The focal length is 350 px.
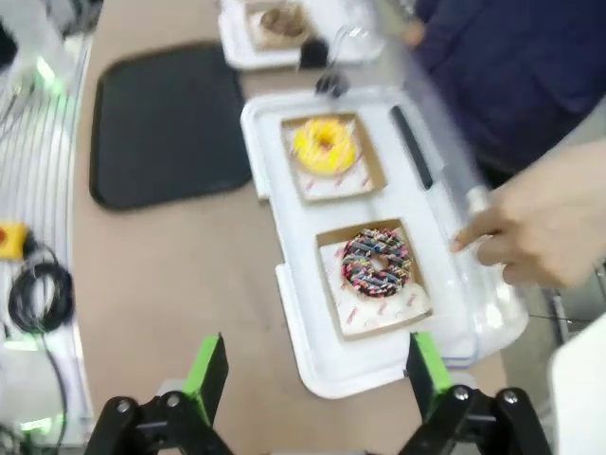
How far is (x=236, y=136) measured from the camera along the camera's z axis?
0.494 meters

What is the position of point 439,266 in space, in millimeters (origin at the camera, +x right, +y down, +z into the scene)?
(179, 36, 409)

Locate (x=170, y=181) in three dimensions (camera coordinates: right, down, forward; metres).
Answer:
(-0.182, -0.082, 0.472)

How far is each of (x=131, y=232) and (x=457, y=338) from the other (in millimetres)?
451

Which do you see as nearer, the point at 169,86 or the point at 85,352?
the point at 85,352

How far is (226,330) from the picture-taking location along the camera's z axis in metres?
0.406

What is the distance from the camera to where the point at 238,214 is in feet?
1.496

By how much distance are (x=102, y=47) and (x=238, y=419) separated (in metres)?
0.756

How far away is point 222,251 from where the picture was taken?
44.0cm

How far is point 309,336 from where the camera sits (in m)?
0.386

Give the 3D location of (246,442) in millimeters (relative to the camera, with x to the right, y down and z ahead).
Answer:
(-60, 243, 360)

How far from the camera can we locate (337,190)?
0.447m

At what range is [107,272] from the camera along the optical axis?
429 millimetres

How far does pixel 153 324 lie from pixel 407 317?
31.4cm

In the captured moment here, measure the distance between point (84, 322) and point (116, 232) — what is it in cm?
13.6

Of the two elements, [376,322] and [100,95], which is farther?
[100,95]

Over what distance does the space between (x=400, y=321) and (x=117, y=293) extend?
36.4 cm

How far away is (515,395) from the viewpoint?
0.076 m

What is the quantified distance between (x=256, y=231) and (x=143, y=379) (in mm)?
243

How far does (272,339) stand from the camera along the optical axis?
1.321ft
